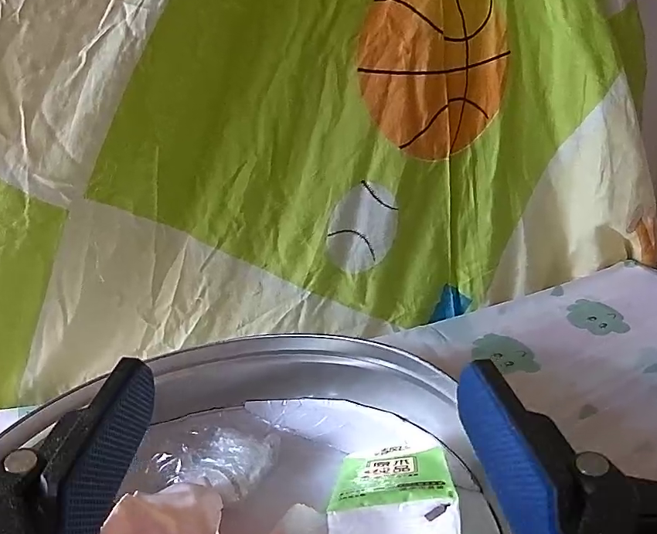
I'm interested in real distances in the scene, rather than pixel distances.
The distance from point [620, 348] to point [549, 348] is fifty-six millimetres.
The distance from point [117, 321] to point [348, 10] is three hundred eleven millimetres.
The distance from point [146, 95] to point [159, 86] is eleven millimetres.
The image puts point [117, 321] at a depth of three hundred sixty-five millimetres.
